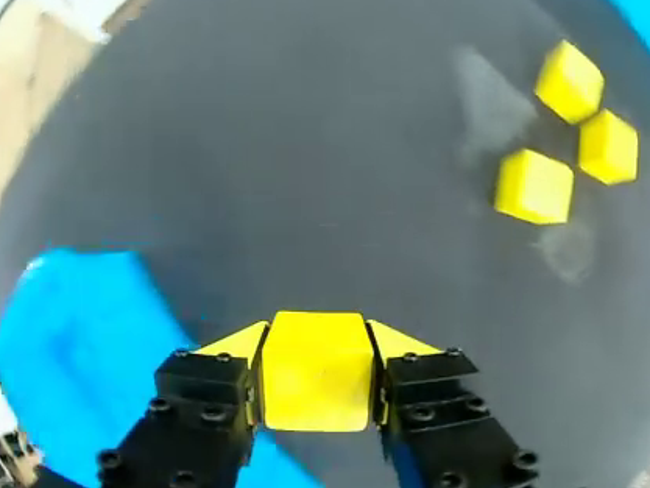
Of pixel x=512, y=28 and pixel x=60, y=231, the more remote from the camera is pixel x=60, y=231.
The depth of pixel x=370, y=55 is 17.2 cm.
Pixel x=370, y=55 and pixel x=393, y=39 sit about 1.9 cm from each other.
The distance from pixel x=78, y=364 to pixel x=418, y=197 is 29.1 cm.
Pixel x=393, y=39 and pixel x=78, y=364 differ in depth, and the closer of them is pixel x=393, y=39.
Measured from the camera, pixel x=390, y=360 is 9.3 cm away.
